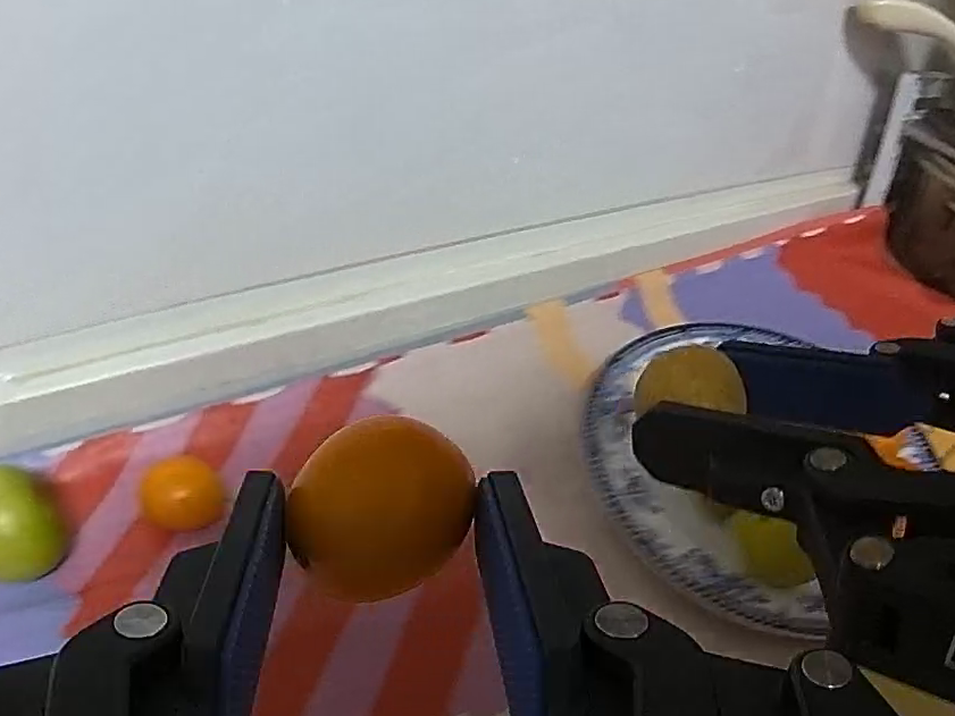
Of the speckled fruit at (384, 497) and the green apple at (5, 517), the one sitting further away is the green apple.
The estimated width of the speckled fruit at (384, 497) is 0.031 metres.
